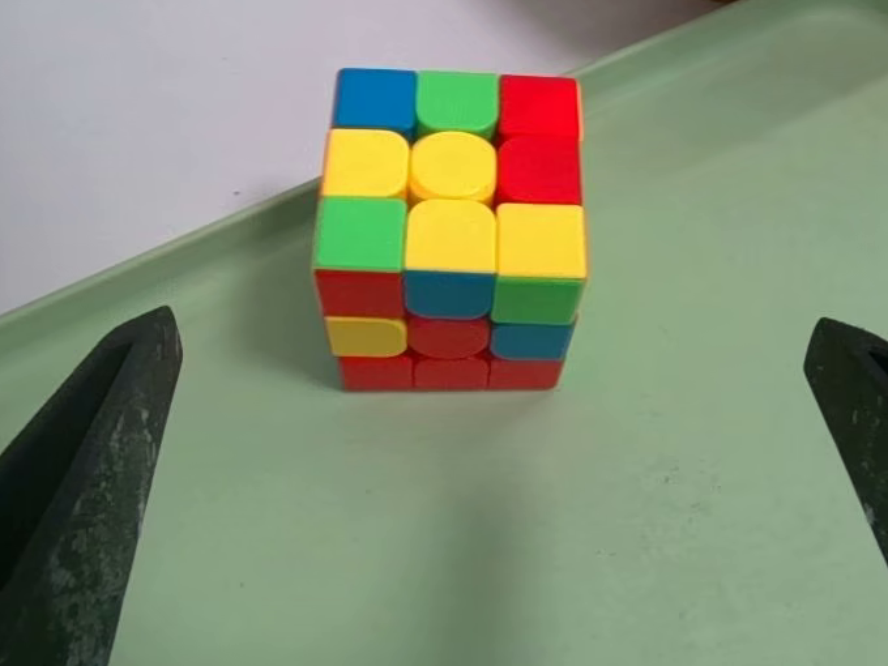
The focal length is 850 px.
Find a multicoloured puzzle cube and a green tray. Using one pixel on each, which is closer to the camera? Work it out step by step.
Multicoloured puzzle cube: at (448, 251), depth ≈ 17.1 cm
Green tray: at (507, 603), depth ≈ 19.2 cm
Depths: 17.1 < 19.2
Answer: multicoloured puzzle cube
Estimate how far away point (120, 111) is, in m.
0.268
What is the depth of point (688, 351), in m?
0.223
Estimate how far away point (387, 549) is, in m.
0.198
